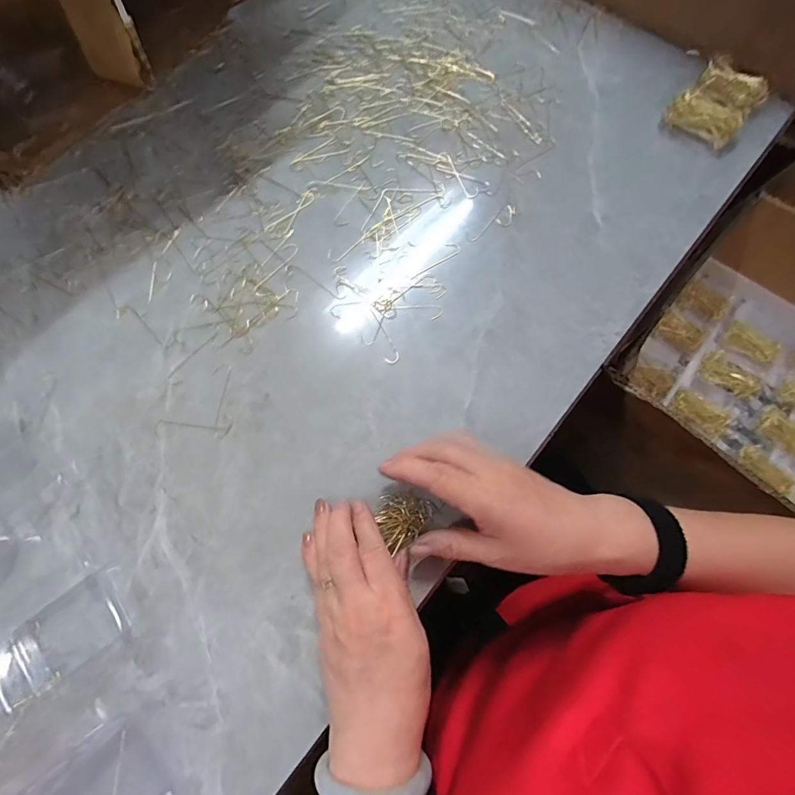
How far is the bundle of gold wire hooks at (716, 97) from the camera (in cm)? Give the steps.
Edge pixels: (729, 58), (670, 127)
True size ≈ 10.0 cm
Size in the image = √((729 - 670)² + (127 - 58)²) = 91 px
Focal length ≈ 430 px
Depth = focal length × true size / size in the image = 430 × 10.0 / 91 = 47.3 cm
